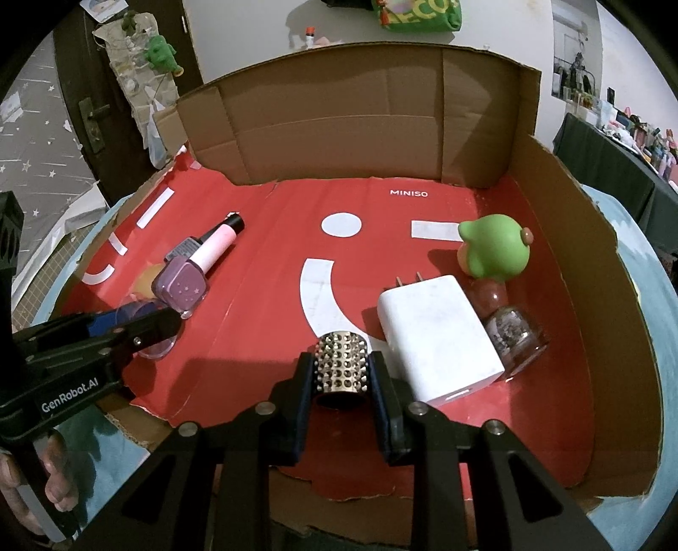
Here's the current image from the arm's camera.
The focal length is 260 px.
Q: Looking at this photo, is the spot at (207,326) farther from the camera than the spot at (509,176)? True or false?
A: False
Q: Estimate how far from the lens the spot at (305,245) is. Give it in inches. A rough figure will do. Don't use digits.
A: Eight inches
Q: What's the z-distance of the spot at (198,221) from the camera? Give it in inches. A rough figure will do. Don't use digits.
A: Nine inches
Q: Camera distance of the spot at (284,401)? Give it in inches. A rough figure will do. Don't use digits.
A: Three inches
